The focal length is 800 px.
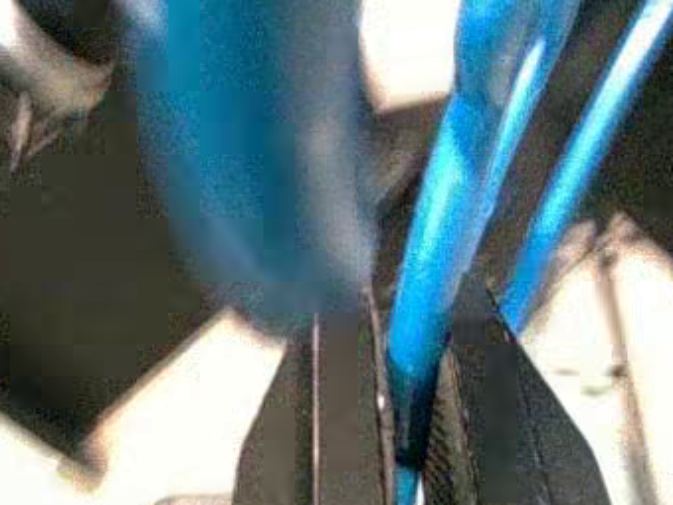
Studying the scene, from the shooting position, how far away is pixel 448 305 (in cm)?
8.3

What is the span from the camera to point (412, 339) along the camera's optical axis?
0.085m

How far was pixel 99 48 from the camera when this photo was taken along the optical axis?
295mm

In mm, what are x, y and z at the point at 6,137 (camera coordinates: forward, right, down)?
(304, -126, -44)

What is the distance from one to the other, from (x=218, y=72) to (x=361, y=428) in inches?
1.46

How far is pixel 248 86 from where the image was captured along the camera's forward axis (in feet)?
0.260

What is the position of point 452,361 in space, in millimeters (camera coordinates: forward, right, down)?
(83, 12, 11)

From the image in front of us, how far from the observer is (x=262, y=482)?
2.92 inches

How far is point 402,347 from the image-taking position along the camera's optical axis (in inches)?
3.39

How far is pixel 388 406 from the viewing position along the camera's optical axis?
0.080 metres

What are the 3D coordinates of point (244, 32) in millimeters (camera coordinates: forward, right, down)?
(77, -9, -22)

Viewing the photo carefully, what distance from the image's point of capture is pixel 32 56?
28.5cm

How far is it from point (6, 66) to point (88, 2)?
38mm

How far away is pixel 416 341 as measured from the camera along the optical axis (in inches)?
3.32
